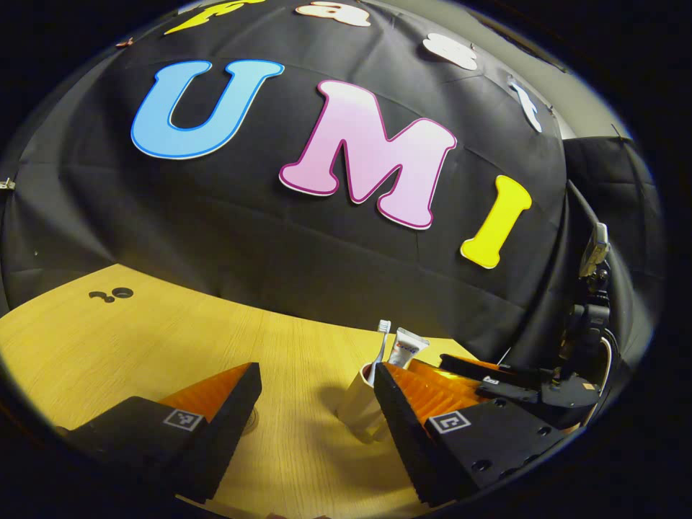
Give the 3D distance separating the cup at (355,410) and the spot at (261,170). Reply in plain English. About 0.492 meters.
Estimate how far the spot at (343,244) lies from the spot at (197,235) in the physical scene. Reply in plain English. It's about 0.326 meters.
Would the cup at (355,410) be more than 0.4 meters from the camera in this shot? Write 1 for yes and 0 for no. 0
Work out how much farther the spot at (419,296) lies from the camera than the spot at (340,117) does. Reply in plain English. Around 0.196 meters deeper.
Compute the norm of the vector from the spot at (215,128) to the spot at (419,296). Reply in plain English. My estimate is 0.665 meters.
